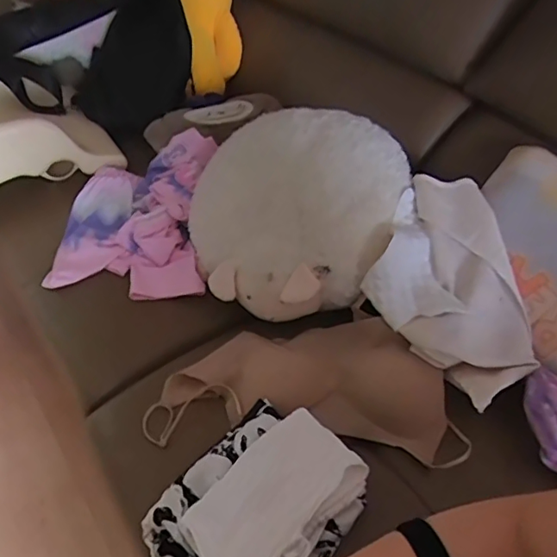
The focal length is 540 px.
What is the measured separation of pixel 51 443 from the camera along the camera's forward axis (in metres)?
1.095

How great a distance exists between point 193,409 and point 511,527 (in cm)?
43.4

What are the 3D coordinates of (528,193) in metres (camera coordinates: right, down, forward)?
(0.342, -0.116, 0.737)

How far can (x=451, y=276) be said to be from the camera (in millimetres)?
700

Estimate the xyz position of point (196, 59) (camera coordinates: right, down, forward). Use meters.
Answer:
(-0.193, -0.511, 1.262)

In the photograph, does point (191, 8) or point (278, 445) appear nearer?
point (278, 445)

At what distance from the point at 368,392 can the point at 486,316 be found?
17.6cm

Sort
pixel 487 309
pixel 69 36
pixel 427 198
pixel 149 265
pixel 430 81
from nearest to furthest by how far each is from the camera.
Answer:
1. pixel 487 309
2. pixel 427 198
3. pixel 149 265
4. pixel 430 81
5. pixel 69 36

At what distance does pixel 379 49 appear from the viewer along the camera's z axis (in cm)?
106.1

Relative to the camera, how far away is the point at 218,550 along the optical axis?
20.16 inches

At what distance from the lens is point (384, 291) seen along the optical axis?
0.717m

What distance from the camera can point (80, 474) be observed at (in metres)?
1.042

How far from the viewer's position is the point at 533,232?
0.706 metres

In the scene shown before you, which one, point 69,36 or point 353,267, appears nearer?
point 353,267

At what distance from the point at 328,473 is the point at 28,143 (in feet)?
2.505

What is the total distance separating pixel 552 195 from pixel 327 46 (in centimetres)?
76.9

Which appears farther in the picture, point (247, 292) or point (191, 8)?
point (191, 8)

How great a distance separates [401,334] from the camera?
2.323ft

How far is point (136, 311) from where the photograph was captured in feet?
2.711

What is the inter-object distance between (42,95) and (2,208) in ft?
0.815

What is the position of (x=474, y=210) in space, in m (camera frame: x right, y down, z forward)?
(0.268, -0.092, 0.736)

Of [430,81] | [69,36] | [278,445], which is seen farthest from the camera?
[69,36]

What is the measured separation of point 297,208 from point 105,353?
35.9cm
